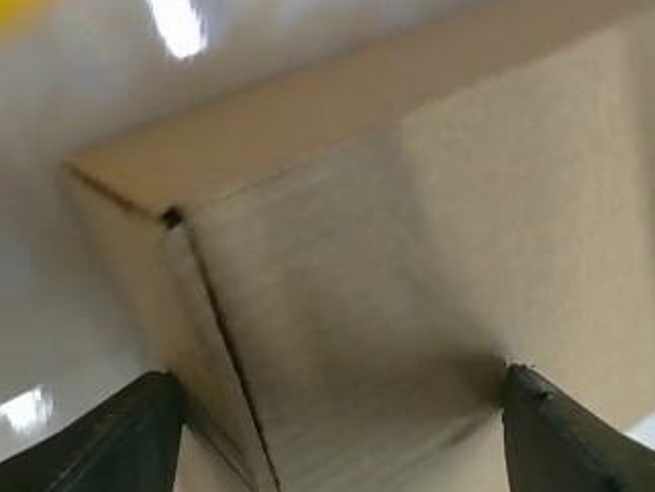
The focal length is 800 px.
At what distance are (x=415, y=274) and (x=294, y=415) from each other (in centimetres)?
2.9

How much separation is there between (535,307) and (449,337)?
20 mm

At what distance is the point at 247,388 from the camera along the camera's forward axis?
117 mm

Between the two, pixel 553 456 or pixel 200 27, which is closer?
pixel 553 456

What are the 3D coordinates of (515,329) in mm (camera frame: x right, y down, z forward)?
(34, 15, 144)

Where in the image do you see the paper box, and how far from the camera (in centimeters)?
(549, 186), 13.9 centimeters

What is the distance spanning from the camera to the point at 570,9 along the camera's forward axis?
15.8cm

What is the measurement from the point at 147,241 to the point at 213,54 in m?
0.057

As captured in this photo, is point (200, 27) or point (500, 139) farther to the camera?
point (200, 27)

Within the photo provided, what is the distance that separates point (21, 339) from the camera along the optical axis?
0.492 feet

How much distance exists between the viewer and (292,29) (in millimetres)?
163

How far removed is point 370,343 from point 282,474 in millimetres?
25

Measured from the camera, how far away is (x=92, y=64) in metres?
0.144

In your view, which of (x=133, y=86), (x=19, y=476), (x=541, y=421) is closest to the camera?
(x=19, y=476)

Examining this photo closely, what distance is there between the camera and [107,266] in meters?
0.155

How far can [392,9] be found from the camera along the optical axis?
174 mm

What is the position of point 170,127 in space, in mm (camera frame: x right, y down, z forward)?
(-28, -21, 146)

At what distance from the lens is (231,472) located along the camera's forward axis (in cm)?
13.3
